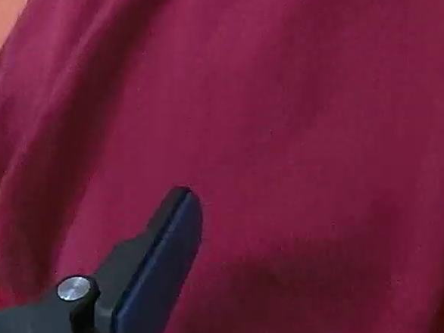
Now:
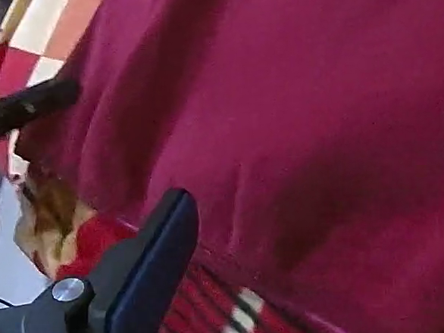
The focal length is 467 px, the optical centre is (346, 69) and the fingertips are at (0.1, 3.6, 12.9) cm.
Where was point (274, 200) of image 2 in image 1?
[184, 309]
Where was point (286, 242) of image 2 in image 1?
out of view
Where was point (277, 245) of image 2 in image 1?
out of view
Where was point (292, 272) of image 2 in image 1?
out of view
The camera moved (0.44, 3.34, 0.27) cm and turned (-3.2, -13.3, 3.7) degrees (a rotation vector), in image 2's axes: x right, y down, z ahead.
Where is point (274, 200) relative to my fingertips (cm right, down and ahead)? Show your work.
Match in image 1: (184, 309)
Lens distortion: too large to triangulate
Estimated depth ≈ 14.0 cm
Right of the camera ≈ -2.2 cm
Down from the camera ≈ 4.1 cm
From the fingertips = (right, down, depth) - fingertips = (-2.2, 4.1, 14.0) - (0.1, 3.6, 12.9) = (-2.3, 0.5, 1.1) cm
Would closing now pinch that exact spot? maybe
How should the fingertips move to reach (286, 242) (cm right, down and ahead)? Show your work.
Match in image 1: out of view, so can't triangulate
Estimated depth ≈ 13.4 cm
Right of the camera ≈ -1.8 cm
Down from the camera ≈ 5.3 cm
From the fingertips = (right, down, depth) - fingertips = (-1.8, 5.3, 13.4) - (0.1, 3.6, 12.9) = (-1.9, 1.7, 0.5) cm
Would closing now pinch that exact spot? maybe
